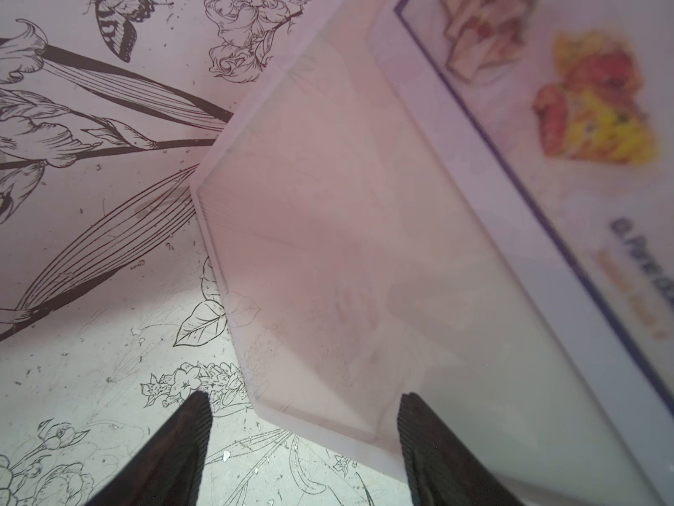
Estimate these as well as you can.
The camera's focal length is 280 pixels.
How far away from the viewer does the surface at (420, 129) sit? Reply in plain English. The surface at (420, 129) sits about 8.3 centimeters away.
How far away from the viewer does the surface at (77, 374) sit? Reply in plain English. The surface at (77, 374) sits about 15.9 centimeters away.
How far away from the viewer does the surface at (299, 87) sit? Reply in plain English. The surface at (299, 87) sits about 10.8 centimeters away.
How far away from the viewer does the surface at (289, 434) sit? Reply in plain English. The surface at (289, 434) sits about 21.4 centimeters away.
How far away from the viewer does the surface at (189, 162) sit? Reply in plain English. The surface at (189, 162) sits about 20.7 centimeters away.
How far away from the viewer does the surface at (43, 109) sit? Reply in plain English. The surface at (43, 109) sits about 16.8 centimeters away.
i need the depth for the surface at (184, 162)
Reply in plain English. It's roughly 20.5 centimeters from the lens.
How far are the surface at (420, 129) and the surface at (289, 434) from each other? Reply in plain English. It's about 21.6 centimeters.
